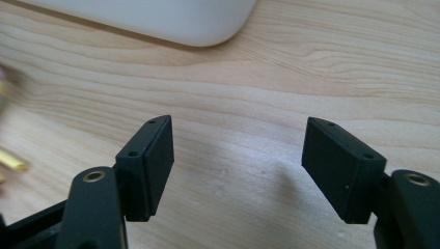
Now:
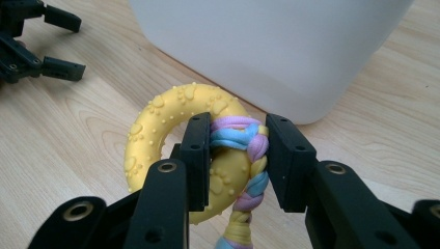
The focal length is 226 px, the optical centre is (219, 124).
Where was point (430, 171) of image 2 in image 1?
[388, 68]
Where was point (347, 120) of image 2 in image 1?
[276, 33]
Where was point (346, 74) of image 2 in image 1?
out of view
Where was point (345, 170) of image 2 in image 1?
on the gripper
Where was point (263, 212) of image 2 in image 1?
[179, 183]
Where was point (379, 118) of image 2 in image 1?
[314, 23]
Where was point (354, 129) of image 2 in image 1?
[287, 40]
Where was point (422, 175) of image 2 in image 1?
[382, 74]
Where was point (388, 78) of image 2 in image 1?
out of view
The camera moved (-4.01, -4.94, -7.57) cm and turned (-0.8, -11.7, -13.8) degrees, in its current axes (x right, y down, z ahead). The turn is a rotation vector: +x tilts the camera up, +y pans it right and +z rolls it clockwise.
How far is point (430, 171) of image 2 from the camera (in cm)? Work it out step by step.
In image 1: (388, 68)
Lens distortion: small
With the camera's turn undone = (388, 68) rotated by (0.8, 11.7, 13.8) degrees = (487, 110)
Shift in y = 110 − 171 = -61 px
Pixels from centre = 110 − 124 = -14 px
Depth = (focal length × move down − pixels from centre × move ahead) / shift = (226 × (-4.94) − (-14) × (-7.57)) / (-61) = (-1116.44 − 105.98) / (-61) = -1222.42 / (-61) = 20.0 cm
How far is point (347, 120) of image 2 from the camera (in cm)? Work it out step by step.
In image 1: (276, 33)
Lens distortion: small
With the camera's turn undone = (276, 33) rotated by (0.8, 11.7, 13.8) degrees = (352, 45)
Shift in y = 45 − 120 = -75 px
Pixels from centre = 45 − 124 = -79 px
Depth = (focal length × move down − pixels from centre × move ahead) / shift = (226 × (-4.94) − (-79) × (-7.57)) / (-75) = (-1116.44 − 598.03) / (-75) = -1714.47 / (-75) = 22.9 cm
